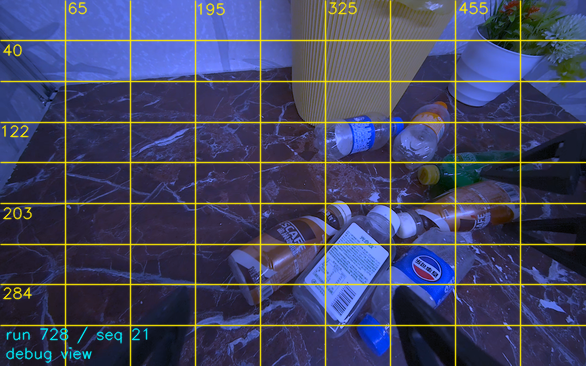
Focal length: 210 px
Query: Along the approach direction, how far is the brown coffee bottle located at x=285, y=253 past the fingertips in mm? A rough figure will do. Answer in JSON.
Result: {"answer_mm": 101}
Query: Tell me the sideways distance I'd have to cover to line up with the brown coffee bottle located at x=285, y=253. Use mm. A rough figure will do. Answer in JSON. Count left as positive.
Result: {"left_mm": 5}
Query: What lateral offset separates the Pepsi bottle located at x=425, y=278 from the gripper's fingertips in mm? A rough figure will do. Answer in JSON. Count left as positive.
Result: {"left_mm": -143}
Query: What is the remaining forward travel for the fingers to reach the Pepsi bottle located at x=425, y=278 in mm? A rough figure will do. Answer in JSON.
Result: {"answer_mm": 88}
